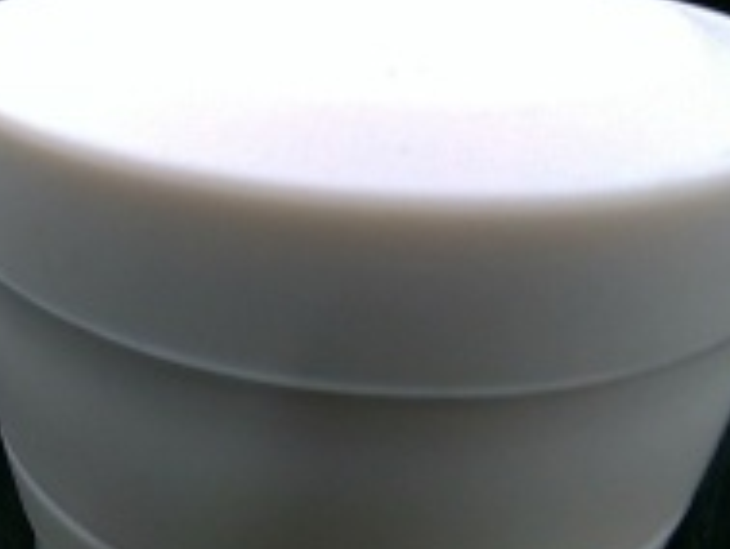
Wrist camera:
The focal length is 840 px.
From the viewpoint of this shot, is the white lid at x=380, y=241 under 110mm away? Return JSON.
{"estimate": true}
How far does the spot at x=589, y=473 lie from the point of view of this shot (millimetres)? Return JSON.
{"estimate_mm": 56}
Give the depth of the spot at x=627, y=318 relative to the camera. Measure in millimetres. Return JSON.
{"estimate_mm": 50}
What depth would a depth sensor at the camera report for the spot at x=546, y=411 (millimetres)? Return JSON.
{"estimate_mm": 52}
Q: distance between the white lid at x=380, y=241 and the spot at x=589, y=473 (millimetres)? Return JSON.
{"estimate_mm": 23}
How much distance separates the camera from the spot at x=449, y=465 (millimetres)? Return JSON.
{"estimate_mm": 52}
